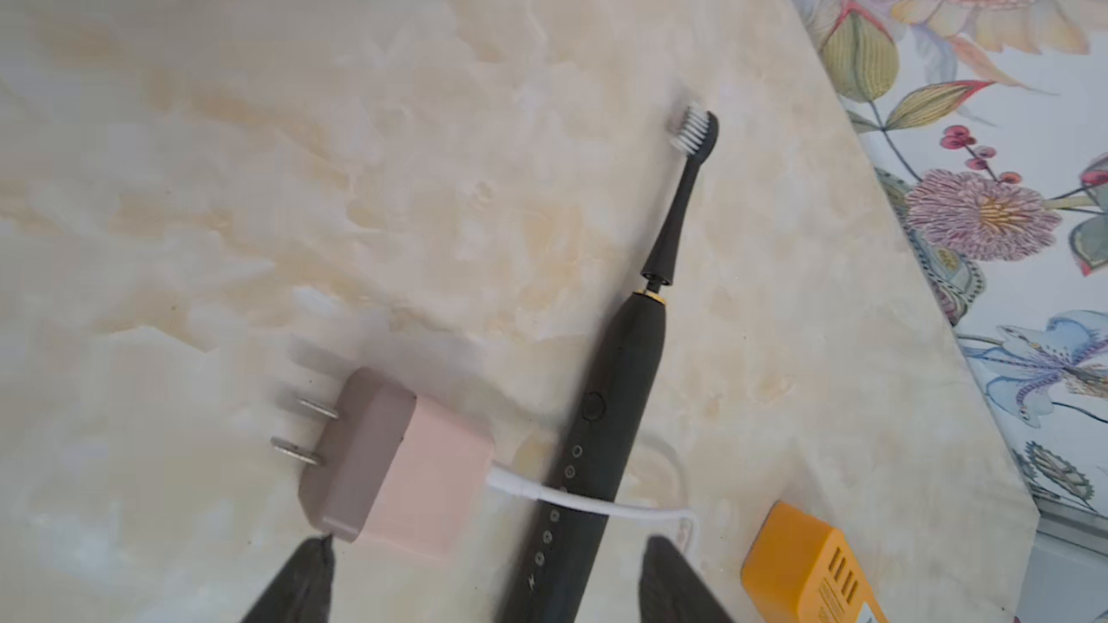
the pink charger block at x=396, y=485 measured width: 0.050 meters.
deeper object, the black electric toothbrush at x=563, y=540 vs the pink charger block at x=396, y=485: The black electric toothbrush.
